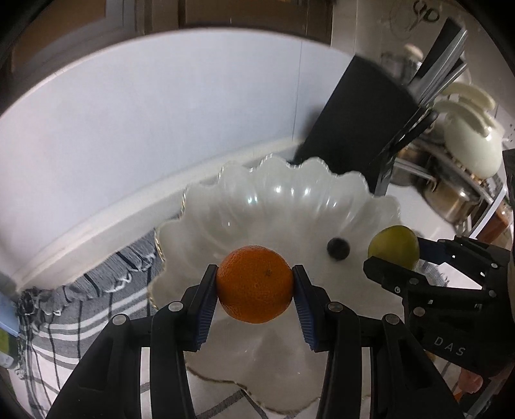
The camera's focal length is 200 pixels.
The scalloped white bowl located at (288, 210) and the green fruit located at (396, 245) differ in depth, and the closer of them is the green fruit.
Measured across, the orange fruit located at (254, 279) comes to 0.04m.
